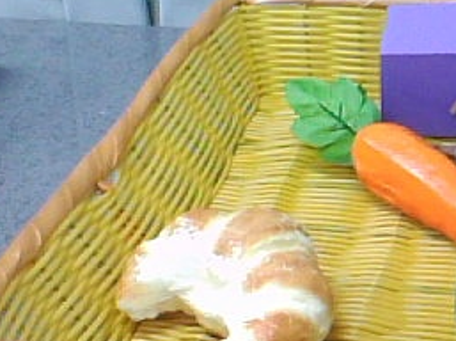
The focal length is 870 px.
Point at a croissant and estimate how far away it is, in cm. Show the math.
Location: (242, 270)
Opposite edges: (207, 328), (286, 213)
Span in the image = √((286 - 207)² + (328 - 213)²) = 140 px
Real span ≈ 6.2 cm
Depth = focal length × real span / span in the image = 870 × 6.2 / 140 = 38.5 cm
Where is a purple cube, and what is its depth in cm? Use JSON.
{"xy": [435, 43], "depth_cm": 50.8}
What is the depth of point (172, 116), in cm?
50.3
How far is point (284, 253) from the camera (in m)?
0.37
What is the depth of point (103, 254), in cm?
40.8
